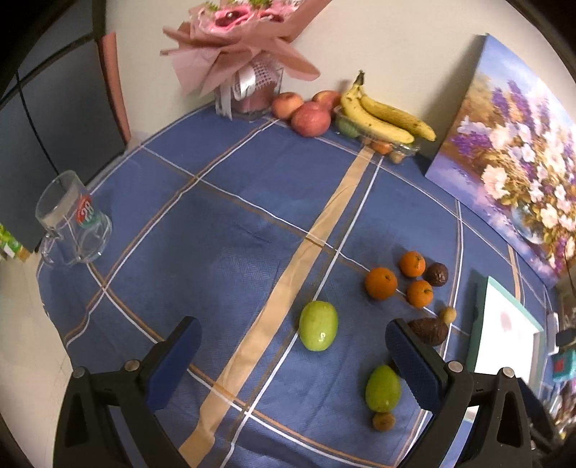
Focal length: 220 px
Compared with the green fruit at (x=319, y=326), is the point at (x=348, y=296) farther from the camera? Return a boolean.
Answer:
True
Is it the oranges at (x=381, y=283) or the point at (x=216, y=179) that's closer to the camera?
Answer:
The oranges at (x=381, y=283)
Taking depth into account, what's the distance between the oranges at (x=381, y=283) and the green fruit at (x=319, y=326)?
Answer:
Around 91 mm
